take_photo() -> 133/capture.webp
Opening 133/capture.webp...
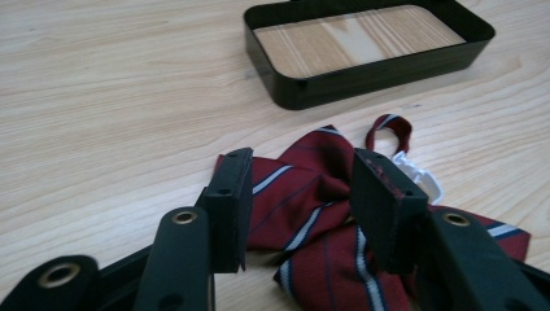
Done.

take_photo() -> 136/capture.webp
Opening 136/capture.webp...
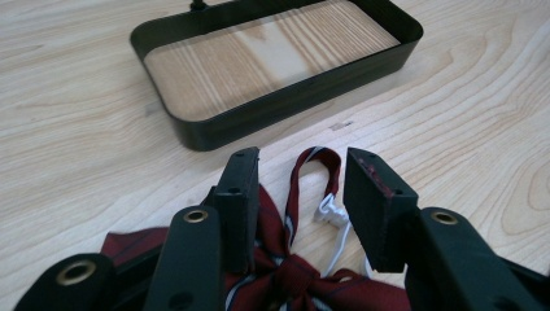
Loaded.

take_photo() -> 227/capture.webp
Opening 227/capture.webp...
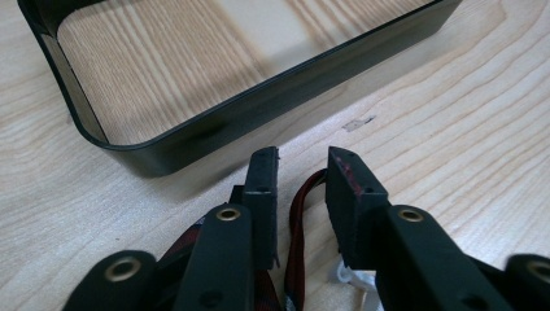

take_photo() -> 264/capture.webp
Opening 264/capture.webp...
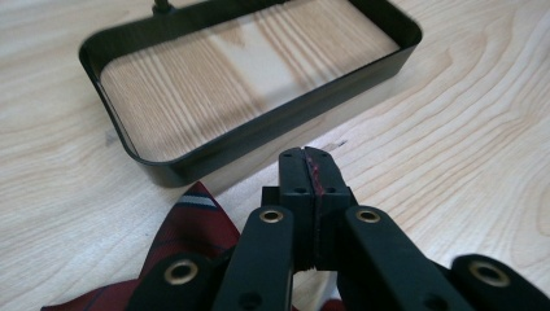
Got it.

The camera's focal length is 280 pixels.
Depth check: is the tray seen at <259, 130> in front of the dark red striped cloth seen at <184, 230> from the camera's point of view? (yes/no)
No
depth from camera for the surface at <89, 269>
Depth: 129 mm.
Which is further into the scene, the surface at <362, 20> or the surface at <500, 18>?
The surface at <500, 18> is more distant.
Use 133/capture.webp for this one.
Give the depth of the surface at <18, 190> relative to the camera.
About 163 mm from the camera.
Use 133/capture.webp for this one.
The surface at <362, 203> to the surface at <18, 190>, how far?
I'd say 192 mm.
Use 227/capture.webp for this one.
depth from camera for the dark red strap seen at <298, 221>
113 mm from the camera.
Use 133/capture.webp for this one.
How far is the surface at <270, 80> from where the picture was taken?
Approximately 205 mm.
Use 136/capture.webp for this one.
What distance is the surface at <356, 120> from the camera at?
I'd estimate 200 mm.
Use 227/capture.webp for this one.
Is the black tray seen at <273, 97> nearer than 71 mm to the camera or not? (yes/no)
No
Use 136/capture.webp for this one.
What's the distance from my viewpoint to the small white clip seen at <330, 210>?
148 mm from the camera.
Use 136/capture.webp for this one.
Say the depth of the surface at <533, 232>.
166 mm from the camera.
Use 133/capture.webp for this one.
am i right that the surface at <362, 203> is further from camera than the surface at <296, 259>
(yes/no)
No
